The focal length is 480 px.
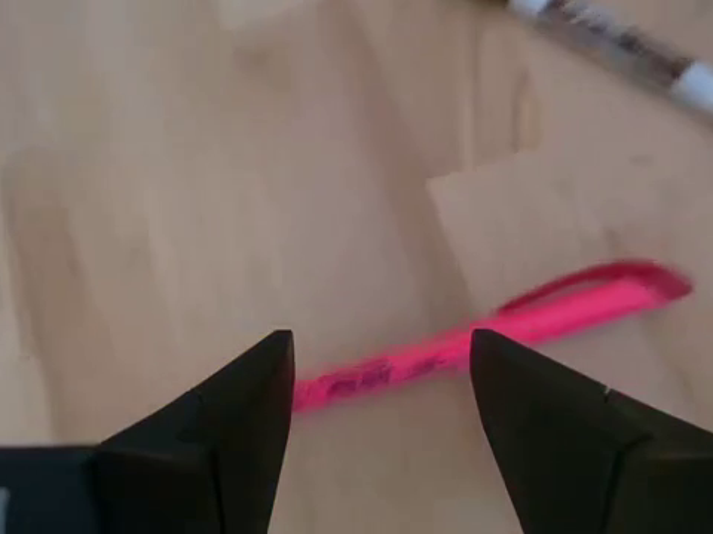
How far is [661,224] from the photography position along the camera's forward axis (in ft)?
0.51

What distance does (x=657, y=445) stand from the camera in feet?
0.19

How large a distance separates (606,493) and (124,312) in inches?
5.69

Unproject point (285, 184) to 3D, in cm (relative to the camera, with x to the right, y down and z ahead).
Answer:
(-2.4, -2.8, 16.2)

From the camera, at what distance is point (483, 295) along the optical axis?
153 mm

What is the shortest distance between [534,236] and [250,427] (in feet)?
0.38

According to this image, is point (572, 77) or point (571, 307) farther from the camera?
point (572, 77)

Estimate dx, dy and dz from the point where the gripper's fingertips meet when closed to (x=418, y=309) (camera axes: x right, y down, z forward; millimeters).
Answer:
(12, -7, 43)

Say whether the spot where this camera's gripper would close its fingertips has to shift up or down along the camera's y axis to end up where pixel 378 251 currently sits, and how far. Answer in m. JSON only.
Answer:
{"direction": "up", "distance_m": 0.025}

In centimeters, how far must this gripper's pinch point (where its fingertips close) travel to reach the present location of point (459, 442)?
5.4

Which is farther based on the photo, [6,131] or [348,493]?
[6,131]

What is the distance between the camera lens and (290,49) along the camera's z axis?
17.2 cm

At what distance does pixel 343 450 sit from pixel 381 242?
66 mm

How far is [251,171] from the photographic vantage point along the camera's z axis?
0.16m

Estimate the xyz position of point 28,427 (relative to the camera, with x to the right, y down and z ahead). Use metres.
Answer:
(-0.105, 0.052, 0.150)

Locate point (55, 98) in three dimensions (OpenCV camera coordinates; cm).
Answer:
(-11.0, -6.2, 17.2)

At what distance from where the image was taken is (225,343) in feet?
0.50

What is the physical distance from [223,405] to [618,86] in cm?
16.6

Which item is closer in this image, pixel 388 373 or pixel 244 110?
pixel 388 373

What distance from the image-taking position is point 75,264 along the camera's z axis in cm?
16.0

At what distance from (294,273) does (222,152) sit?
5.1 centimetres

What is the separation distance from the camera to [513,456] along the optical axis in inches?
3.42

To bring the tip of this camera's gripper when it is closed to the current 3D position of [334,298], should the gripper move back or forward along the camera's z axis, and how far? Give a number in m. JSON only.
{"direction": "forward", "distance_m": 0.045}

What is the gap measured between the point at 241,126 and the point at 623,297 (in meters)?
0.13

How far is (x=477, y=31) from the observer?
0.560 feet
